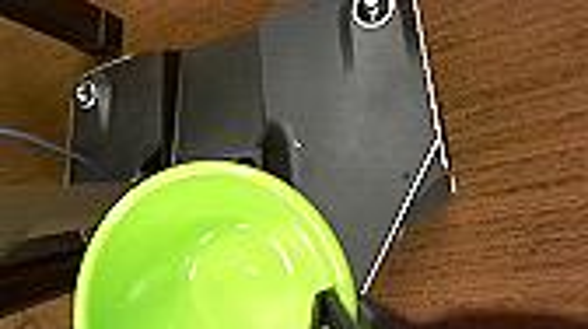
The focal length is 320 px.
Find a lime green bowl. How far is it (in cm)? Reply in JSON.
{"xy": [215, 253], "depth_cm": 16.7}
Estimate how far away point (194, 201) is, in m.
0.154
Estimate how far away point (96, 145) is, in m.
0.592
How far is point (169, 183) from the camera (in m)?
0.144
